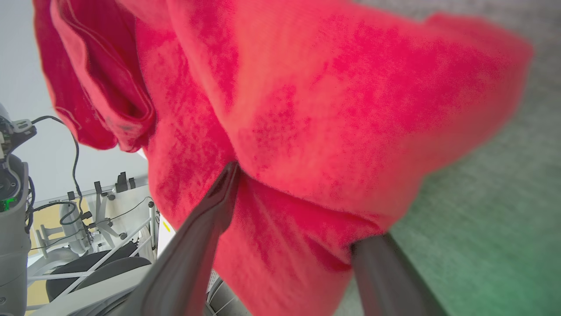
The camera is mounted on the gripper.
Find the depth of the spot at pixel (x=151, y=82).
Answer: 13.0 centimetres.
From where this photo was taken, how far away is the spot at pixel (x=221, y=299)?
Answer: 34.3 centimetres.
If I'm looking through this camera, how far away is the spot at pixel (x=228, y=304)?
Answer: 33.1 centimetres.
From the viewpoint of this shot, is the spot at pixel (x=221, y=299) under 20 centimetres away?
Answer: No.
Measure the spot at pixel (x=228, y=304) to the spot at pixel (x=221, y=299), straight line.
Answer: 1.8 centimetres.
